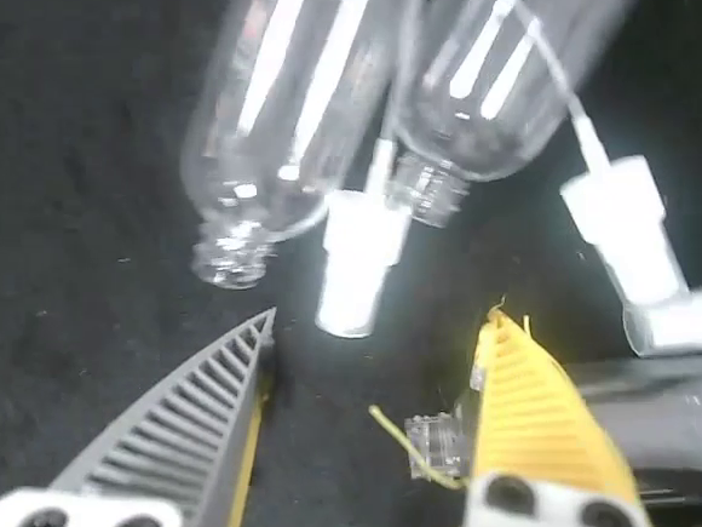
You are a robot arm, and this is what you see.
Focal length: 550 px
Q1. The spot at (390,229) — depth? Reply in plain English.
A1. Measured from the camera, the spot at (390,229) is 159 mm away.

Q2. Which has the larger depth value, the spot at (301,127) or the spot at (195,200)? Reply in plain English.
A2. As for the spot at (301,127) and the spot at (195,200), the farther away is the spot at (195,200).

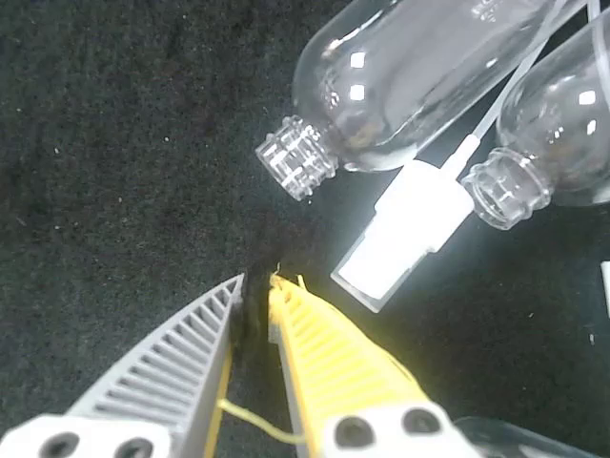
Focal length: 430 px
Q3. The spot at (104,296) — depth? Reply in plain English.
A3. Measured from the camera, the spot at (104,296) is 134 mm away.

